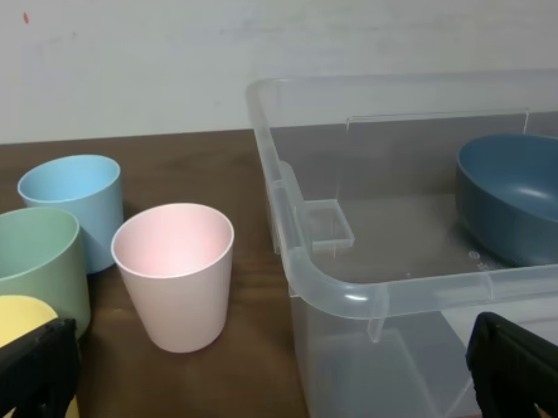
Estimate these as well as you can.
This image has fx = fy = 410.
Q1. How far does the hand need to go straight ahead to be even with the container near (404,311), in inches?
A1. 1.7 inches from the fingertips.

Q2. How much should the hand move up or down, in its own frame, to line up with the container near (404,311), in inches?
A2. The gripper should go 1.3 inches down.

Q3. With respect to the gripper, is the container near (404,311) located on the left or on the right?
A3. Right!

